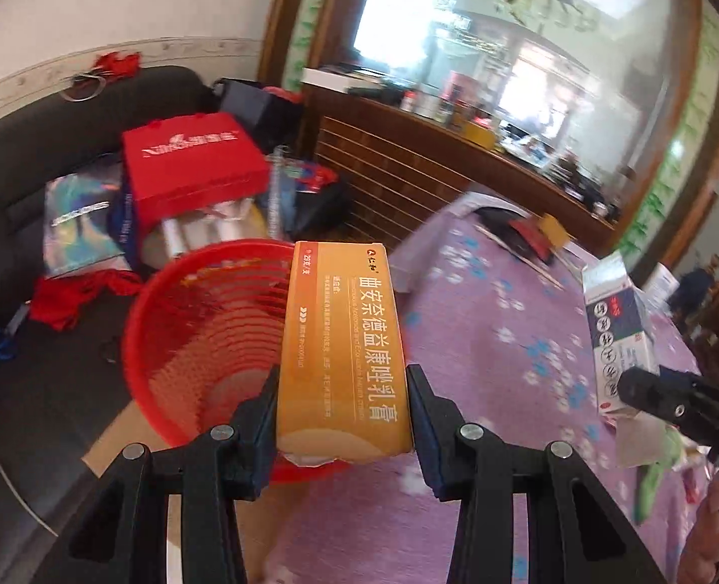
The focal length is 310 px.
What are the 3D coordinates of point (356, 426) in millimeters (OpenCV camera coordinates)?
(-1, 45, 96)

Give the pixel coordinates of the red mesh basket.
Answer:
(199, 330)

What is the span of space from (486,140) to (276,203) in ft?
2.115

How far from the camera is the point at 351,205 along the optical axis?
1.108 meters

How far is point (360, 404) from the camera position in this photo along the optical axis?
4.02 inches

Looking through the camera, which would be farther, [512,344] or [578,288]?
[578,288]

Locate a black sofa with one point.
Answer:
[23,199]

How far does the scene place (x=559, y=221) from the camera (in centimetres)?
80.7

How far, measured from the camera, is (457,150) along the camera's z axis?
2.745ft

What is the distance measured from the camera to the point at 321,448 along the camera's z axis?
0.092 metres

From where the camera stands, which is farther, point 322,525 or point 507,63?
point 507,63

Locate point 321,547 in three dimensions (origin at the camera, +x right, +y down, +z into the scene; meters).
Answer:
(-0.021, 0.157, 0.141)

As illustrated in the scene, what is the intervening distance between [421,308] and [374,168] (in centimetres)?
81.0

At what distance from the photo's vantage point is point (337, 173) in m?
0.996

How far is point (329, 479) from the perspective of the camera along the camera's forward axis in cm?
18.1

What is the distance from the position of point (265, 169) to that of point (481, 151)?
24.20 inches

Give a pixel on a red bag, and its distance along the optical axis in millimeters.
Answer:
(194, 164), 616 millimeters

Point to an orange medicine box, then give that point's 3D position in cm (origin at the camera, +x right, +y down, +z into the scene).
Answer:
(342, 340), at (-0.6, 1.9, 12.1)

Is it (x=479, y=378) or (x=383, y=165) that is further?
(x=383, y=165)

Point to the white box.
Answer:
(617, 330)

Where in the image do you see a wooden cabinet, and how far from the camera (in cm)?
[400, 174], 96.6 cm

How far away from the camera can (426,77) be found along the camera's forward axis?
92.9cm

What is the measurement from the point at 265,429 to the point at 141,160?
77.0cm
